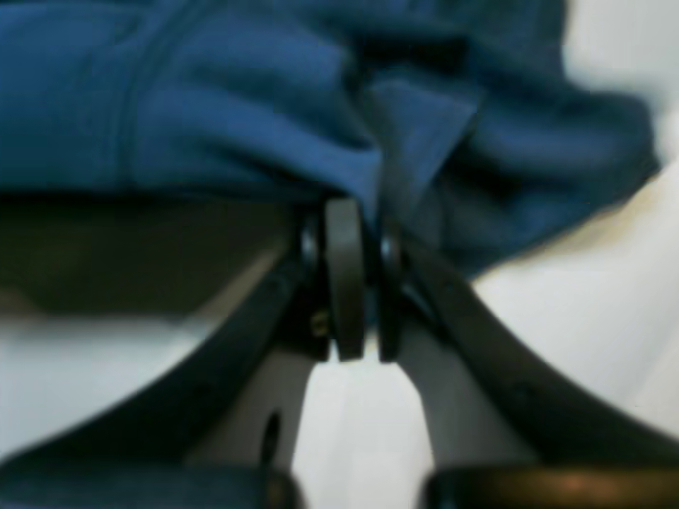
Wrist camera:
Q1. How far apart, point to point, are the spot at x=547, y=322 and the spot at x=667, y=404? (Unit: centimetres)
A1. 7.9 centimetres.

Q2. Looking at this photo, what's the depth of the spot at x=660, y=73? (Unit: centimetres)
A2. 20.8 centimetres.

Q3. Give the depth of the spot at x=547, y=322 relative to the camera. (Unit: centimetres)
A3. 19.2 centimetres.

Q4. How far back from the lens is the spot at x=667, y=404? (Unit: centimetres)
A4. 19.2 centimetres.

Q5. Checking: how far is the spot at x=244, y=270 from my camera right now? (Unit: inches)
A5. 7.4 inches.

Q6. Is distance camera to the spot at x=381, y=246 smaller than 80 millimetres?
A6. No.

